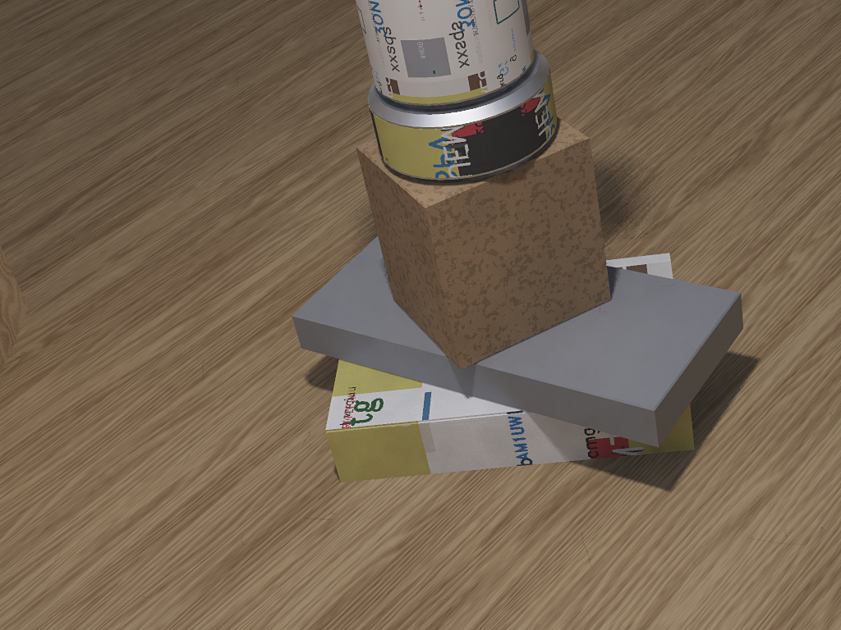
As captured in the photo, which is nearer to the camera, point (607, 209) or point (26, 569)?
point (26, 569)

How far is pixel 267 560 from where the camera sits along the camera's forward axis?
26.06 inches

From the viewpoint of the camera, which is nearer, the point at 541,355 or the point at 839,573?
the point at 839,573

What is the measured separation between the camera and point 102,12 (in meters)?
1.32

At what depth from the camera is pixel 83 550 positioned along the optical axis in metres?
0.69

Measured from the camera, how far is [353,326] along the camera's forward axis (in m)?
0.70

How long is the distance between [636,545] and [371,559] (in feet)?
0.41

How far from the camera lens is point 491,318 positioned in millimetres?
652

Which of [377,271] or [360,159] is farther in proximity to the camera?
[377,271]

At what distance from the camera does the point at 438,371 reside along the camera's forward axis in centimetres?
68.2

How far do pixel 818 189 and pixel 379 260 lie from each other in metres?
0.28

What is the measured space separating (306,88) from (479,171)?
509 millimetres

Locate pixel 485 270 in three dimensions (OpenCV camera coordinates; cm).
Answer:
(3.0, -2.1, 63.7)

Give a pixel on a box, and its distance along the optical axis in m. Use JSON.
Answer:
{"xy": [557, 369], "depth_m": 0.645}

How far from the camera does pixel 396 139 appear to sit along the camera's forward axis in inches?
24.13

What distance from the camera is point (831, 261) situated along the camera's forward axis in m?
0.77

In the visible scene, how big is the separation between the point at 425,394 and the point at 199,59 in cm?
58.9

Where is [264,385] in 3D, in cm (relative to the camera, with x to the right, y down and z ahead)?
(-8.9, 4.0, 77.8)
